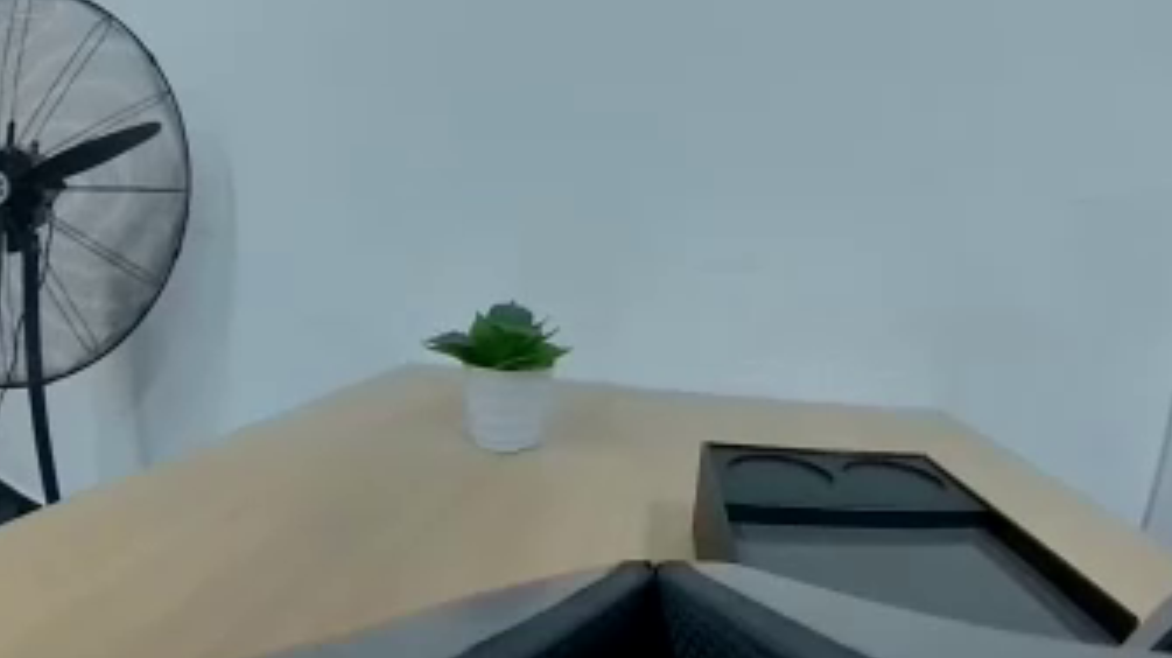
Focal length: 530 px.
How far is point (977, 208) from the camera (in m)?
0.85
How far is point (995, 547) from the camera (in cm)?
28.8
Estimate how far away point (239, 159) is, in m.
0.90
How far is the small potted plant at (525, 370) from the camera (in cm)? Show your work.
Real span ≈ 11.4 cm
Opposite edges: (468, 398), (565, 351)
Apparent span = sqrt((565 - 468)^2 + (398 - 351)^2) = 108 px
Distance from the camera = focal length * real span / apparent span = 530 * 11.4 / 108 = 55.9 cm
